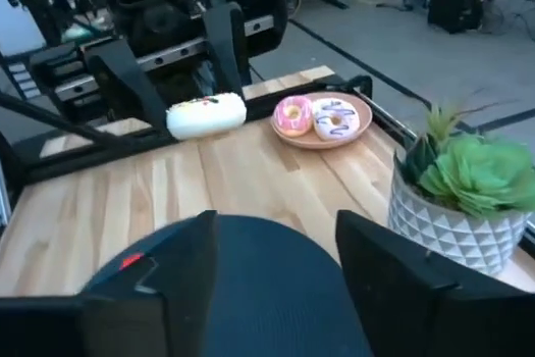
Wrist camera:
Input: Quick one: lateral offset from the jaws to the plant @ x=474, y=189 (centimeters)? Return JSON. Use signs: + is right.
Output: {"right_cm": 18.9}
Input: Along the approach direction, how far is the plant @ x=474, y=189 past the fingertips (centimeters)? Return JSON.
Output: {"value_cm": 17.5}
